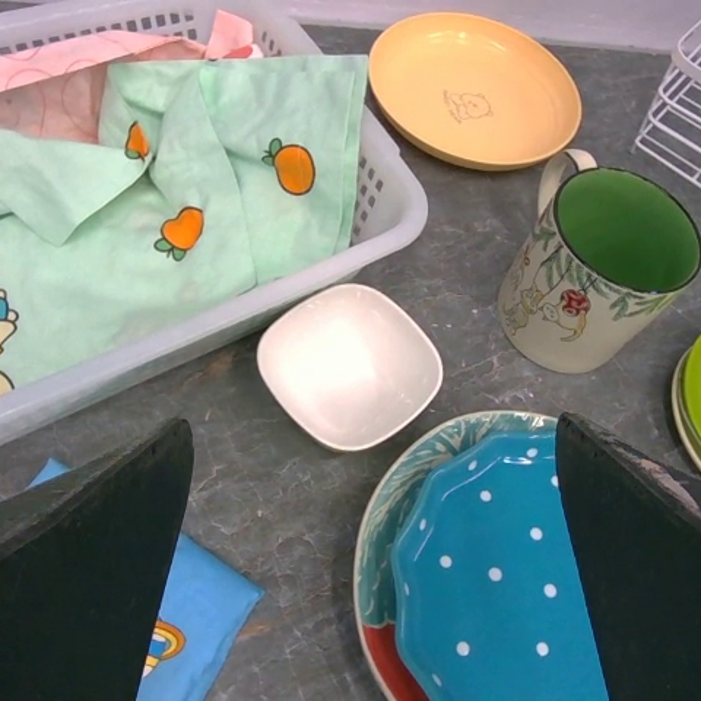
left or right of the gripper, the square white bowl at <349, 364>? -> Left.
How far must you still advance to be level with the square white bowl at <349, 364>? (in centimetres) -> 17.9 centimetres.
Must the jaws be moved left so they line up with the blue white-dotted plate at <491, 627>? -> No.
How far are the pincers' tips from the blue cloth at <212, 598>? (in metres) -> 0.239 metres.
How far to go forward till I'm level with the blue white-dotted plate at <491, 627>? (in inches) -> 0.9 inches.
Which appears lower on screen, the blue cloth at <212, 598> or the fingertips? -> The blue cloth at <212, 598>.
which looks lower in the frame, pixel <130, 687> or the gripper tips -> Pixel <130, 687>.
